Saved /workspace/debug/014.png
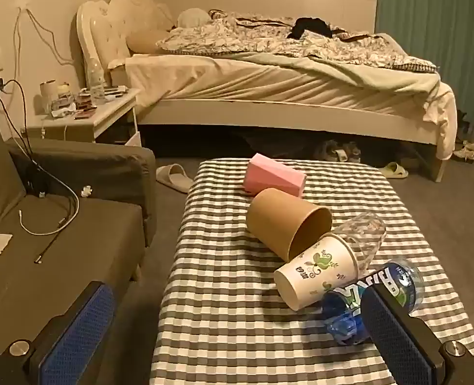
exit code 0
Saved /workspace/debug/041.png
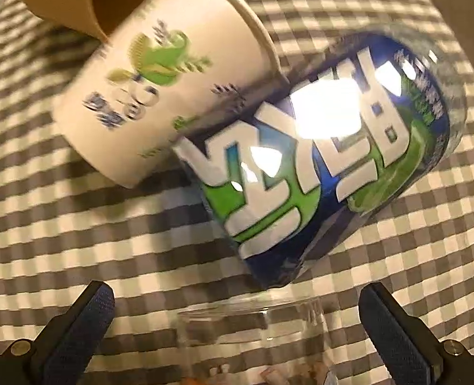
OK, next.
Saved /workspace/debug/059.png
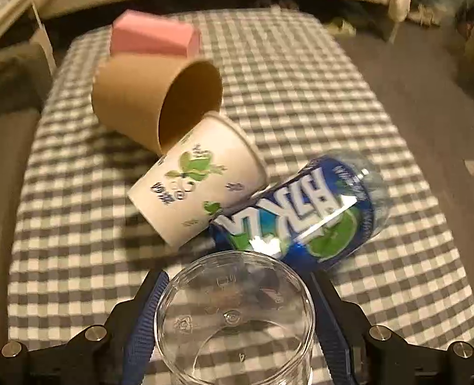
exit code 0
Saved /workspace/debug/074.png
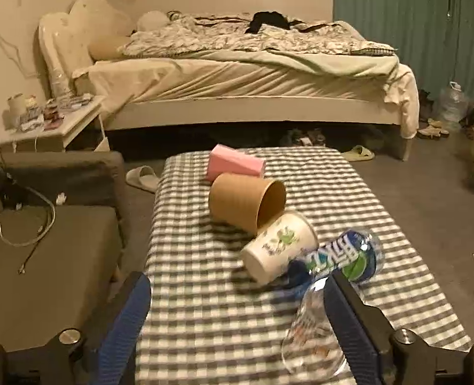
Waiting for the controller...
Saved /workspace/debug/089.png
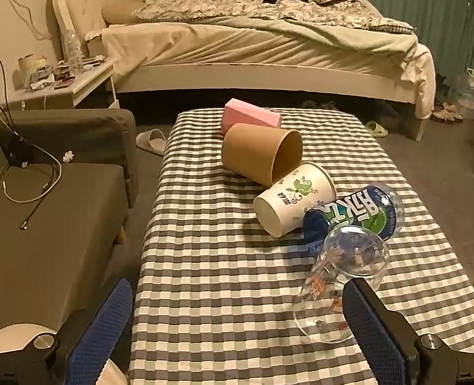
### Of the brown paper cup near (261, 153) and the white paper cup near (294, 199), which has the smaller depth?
white paper cup

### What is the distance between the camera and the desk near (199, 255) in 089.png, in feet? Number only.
1.1

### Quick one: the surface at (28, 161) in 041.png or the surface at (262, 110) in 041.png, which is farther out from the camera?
surface at (28, 161) in 041.png

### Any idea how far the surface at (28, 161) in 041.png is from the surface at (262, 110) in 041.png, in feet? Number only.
0.5

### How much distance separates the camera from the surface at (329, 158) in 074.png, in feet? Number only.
2.1

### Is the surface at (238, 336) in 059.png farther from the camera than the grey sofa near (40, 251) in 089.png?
No

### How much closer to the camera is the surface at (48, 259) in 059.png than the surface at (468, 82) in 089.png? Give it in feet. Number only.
5.7

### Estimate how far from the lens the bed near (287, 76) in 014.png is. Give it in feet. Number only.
4.5

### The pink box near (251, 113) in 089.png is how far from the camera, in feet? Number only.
1.6

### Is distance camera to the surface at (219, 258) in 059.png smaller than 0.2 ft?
No

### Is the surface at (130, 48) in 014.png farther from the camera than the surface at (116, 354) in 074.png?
Yes

